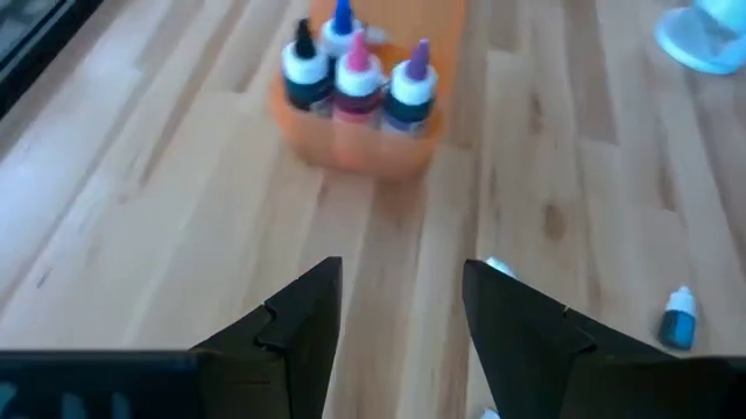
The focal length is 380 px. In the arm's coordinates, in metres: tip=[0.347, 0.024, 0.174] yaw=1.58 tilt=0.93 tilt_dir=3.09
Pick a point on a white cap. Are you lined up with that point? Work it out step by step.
White cap: at (304, 70)
Spot straight below the gripper: (371, 380)
Offset right in the picture ≈ -0.052 m
Offset up in the picture ≈ 0.166 m
Picture right, in the arm's axes = (cos(yaw), sin(yaw)) = (cos(1.58), sin(1.58)) = (-0.009, 1.000)
Picture up, in the arm's axes = (-sin(yaw), cos(yaw)) = (-1.000, -0.009)
Move = offset right × picture right + offset up × picture up = -0.052 × (-0.009, 1.000) + 0.166 × (-1.000, -0.009) = (-0.166, -0.053) m
Goal = tip + move = (0.347, 0.024) + (-0.166, -0.053) = (0.181, -0.029) m
Distance to move = √((-0.166)² + (-0.053)²) = 0.174 m
Lined up (within 0.02 m)? 0.174 ≥ 0.02, so no
